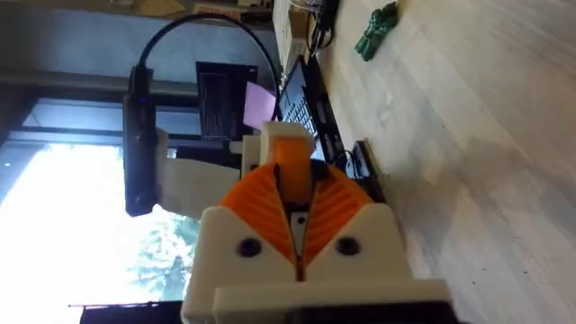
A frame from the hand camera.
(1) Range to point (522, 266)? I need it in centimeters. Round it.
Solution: 25 cm
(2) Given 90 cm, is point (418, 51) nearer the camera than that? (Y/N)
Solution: Y
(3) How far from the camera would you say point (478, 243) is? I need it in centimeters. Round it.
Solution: 29 cm
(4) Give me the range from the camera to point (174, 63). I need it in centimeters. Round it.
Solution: 355 cm
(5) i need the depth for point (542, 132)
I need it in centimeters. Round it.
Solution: 24 cm
